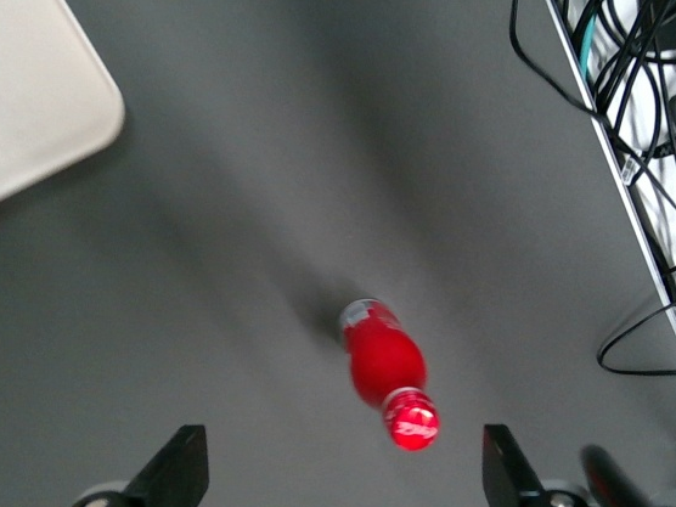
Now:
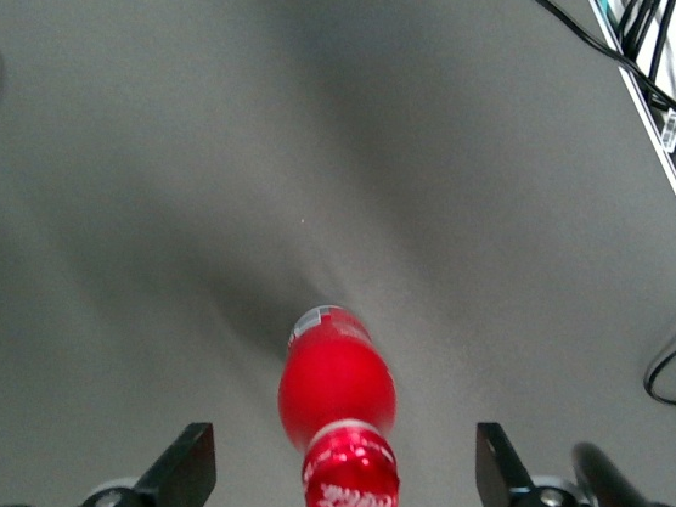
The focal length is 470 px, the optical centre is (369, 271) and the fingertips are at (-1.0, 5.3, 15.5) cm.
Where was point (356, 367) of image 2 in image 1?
[402, 351]
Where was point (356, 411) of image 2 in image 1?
[408, 381]
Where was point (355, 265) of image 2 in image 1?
[388, 270]
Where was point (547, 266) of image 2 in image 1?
[530, 271]
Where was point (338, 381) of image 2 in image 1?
[394, 362]
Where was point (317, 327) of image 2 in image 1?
[368, 320]
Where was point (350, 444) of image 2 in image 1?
[410, 400]
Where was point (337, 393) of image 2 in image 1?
[394, 370]
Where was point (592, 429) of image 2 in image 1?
[557, 390]
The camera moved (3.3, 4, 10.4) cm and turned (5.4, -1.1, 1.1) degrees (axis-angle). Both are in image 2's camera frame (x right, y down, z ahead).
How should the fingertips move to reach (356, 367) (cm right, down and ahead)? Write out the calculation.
Same point in image 1: (402, 351)
Lens distortion: small
With the camera's turn undone = (402, 351) rotated by (-5.4, 1.1, -1.1) degrees = (414, 397)
Disparity in x = 414 - 356 = 58 px
Pixels from centre = 414 - 369 = 45 px
Depth = (focal length * move right - pixels from centre * move ahead) / disparity = (470 * 3.3 - 45 * 10.4) / 58 = (1551 - 468) / 58 = 1083 / 58 = 18.7 cm
Right of the camera = (x - centre x) * depth / focal length = (356 - 369) * 18.7 / 470 = -0.5 cm
Down from the camera = (y - centre y) * depth / focal length = (367 - 271) * 18.7 / 470 = 3.8 cm
From the fingertips = (right, down, depth) - fingertips = (-0.5, 3.8, 18.7) - (-1.0, 5.3, 15.5) = (0.5, -1.5, 3.2) cm
Between the fingers? no
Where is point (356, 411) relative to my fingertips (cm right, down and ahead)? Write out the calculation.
Same point in image 1: (408, 381)
Lens distortion: small
With the camera's turn undone = (408, 381) rotated by (-5.4, 1.1, -1.1) degrees = (421, 428)
Disparity in x = 421 - 356 = 65 px
Pixels from centre = 421 - 369 = 52 px
Depth = (focal length * move right - pixels from centre * move ahead) / disparity = (470 * 3.3 - 52 * 10.4) / 65 = (1551 - 540.8) / 65 = 1010.2 / 65 = 15.5 cm
Right of the camera = (x - centre x) * depth / focal length = (356 - 369) * 15.5 / 470 = -0.4 cm
Down from the camera = (y - centre y) * depth / focal length = (411 - 271) * 15.5 / 470 = 4.6 cm
From the fingertips = (right, down, depth) - fingertips = (-0.4, 4.6, 15.5) - (-1.0, 5.3, 15.5) = (0.6, -0.7, 0.0) cm
Between the fingers? yes
